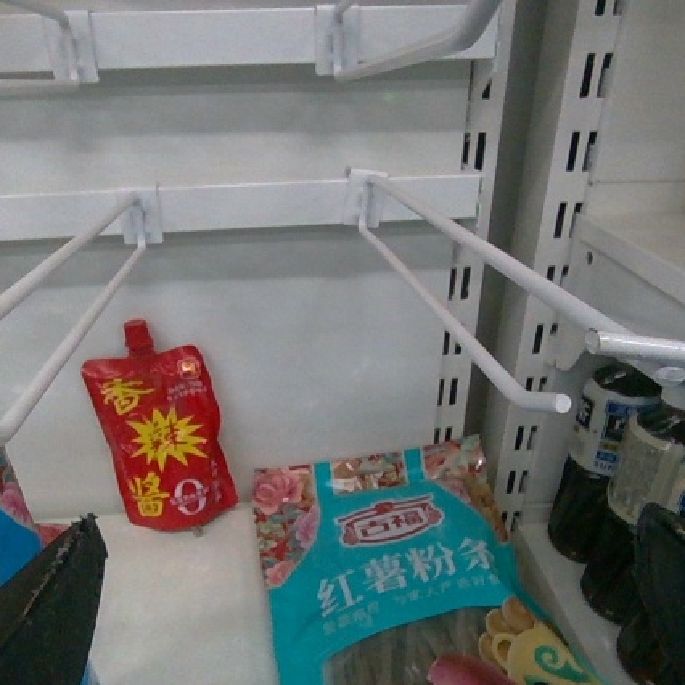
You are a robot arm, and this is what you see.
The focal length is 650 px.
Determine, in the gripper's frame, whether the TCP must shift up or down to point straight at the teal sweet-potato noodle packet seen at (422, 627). down
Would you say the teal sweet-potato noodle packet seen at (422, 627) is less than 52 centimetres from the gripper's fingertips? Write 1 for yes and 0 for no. 1
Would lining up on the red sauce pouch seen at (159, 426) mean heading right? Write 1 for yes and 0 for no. 0
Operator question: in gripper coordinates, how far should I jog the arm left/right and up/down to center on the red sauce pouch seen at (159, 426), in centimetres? 12.4 left; 20.3 down
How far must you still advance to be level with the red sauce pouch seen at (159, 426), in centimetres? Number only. 35.3
